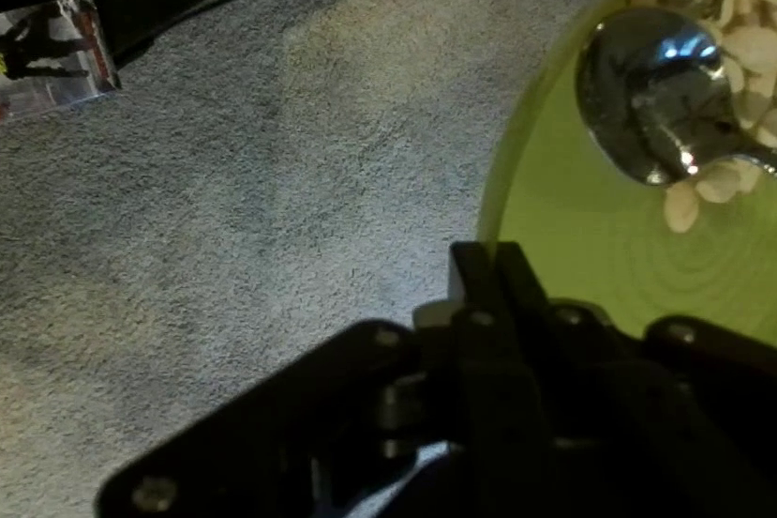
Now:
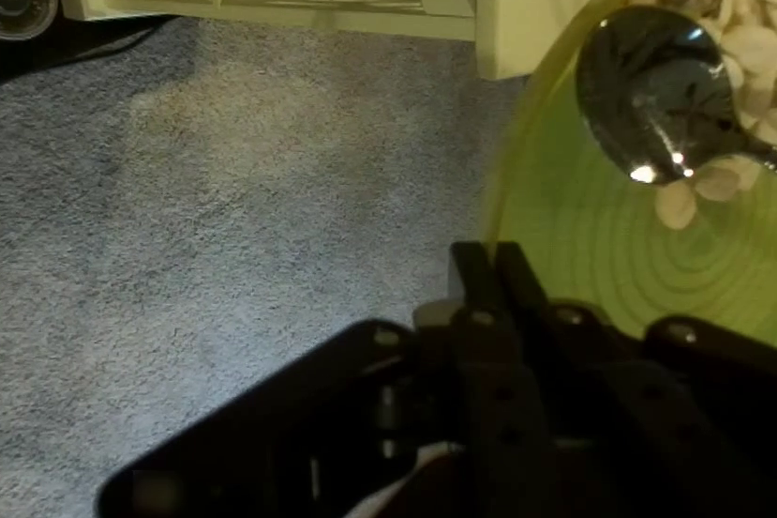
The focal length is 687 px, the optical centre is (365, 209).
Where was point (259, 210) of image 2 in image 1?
[421, 137]
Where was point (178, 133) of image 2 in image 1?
[332, 65]
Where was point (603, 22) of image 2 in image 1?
moved
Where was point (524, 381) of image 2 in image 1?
on the gripper
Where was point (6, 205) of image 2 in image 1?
[179, 162]
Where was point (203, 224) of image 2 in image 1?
[368, 159]
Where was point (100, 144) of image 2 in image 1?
[258, 86]
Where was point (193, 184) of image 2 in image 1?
[353, 117]
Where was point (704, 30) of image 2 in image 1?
moved
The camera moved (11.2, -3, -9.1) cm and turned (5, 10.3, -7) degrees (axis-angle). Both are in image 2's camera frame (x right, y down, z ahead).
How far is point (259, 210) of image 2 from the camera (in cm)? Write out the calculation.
In image 1: (421, 137)
Lens distortion: small
Without the rotation = (421, 137) rotated by (-5, -10.3, 7) degrees = (302, 197)
Disparity in x = 302 - 259 = 43 px
Pixels from centre = 302 - 365 = -63 px
Depth = (focal length * move right - pixels from centre * move ahead) / disparity = (687 * 11.2 - (-63) * (-9.1)) / 43 = (7694.4 - 573.3) / 43 = 7121.1 / 43 = 165.6 cm
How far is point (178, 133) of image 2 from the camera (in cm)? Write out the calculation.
In image 1: (332, 65)
Lens distortion: small
Without the rotation = (332, 65) rotated by (-5, -10.3, 7) degrees = (222, 114)
Disparity in x = 222 - 178 = 44 px
Pixels from centre = 222 - 365 = -143 px
Depth = (focal length * move right - pixels from centre * move ahead) / disparity = (687 * 11.2 - (-143) * (-9.1)) / 44 = (7694.4 - 1301.3) / 44 = 6393.1 / 44 = 145.3 cm
